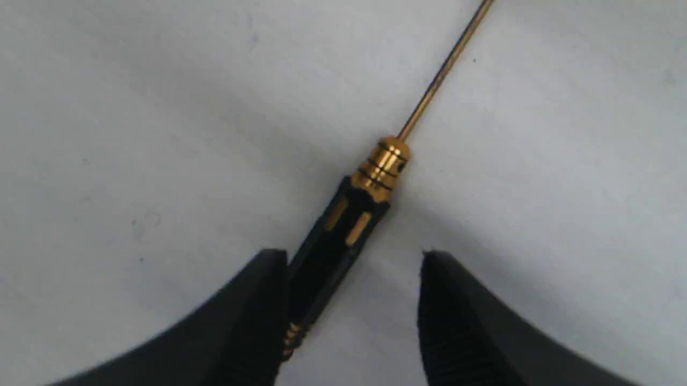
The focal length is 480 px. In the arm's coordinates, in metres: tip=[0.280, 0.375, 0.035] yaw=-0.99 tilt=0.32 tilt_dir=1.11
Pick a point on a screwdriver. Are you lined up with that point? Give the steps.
Screwdriver: at (343, 236)
Spot straight below the gripper: (374, 240)
Offset right in the picture ≈ -0.009 m
Offset up in the picture ≈ 0.005 m
Picture right, in the arm's axes = (cos(yaw), sin(yaw)) = (cos(-0.99), sin(-0.99)) = (0.549, -0.836)
Picture up, in the arm's axes = (-sin(yaw), cos(yaw)) = (0.836, 0.549)
Move = offset right * picture right + offset up * picture up = -0.009 * (0.549, -0.836) + 0.005 * (0.836, 0.549) = (-0.001, 0.010) m
Target = tip + move = (0.280, 0.375) + (-0.001, 0.010) = (0.279, 0.385) m
Distance to move = sqrt((-0.001)^2 + 0.010^2) = 0.010 m
Lined up (within 0.02 m)? 0.010 < 0.02, so yes
